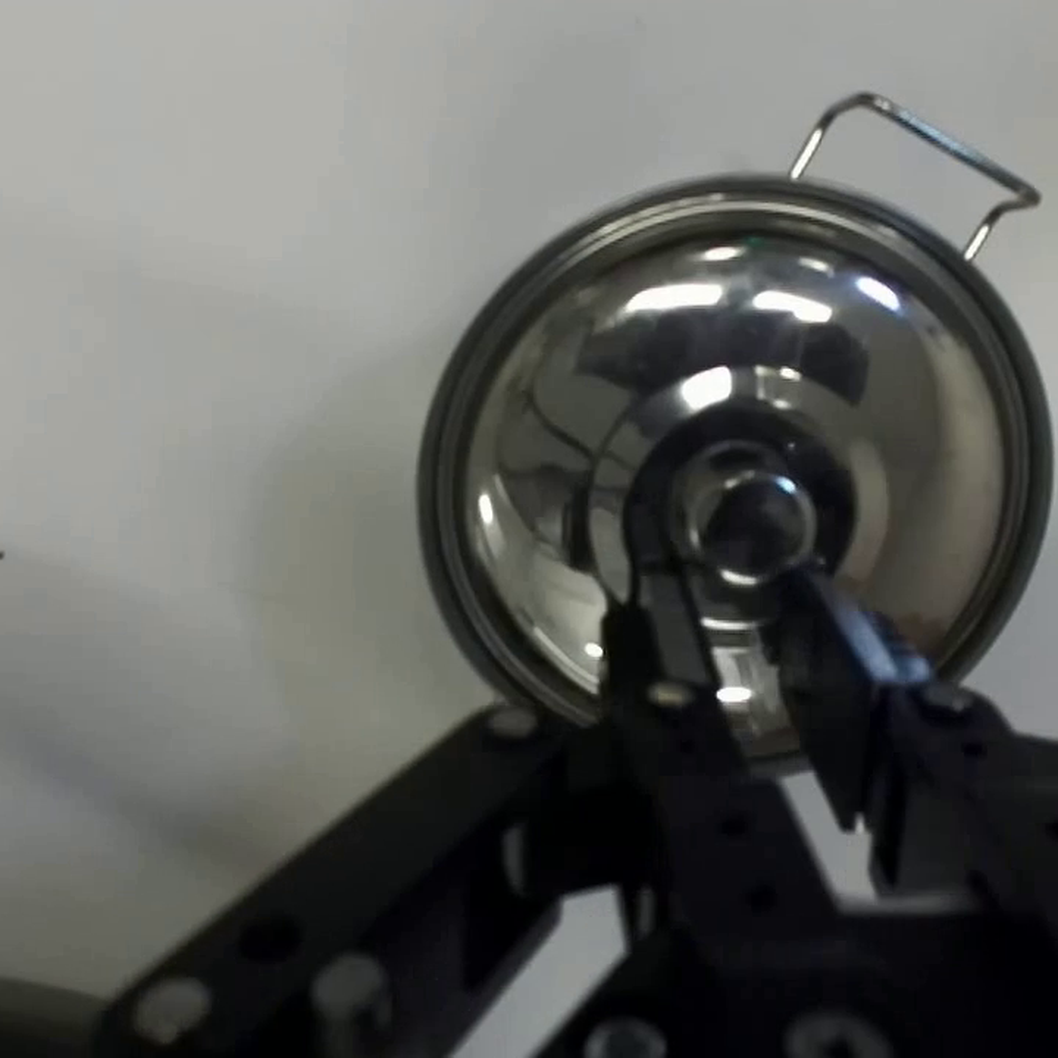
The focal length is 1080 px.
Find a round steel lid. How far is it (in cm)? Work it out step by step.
Location: (747, 296)
Opposite edges: (439, 601), (1019, 334)
Apparent size = sqrt((1019 - 439)^2 + (601 - 334)^2) = 639 px
Physical size: about 10.1 cm
Depth = focal length * physical size / apparent size = 1080 * 10.1 / 639 = 17.1 cm
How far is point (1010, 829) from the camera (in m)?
0.10
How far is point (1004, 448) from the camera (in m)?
0.17
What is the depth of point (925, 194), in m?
0.20
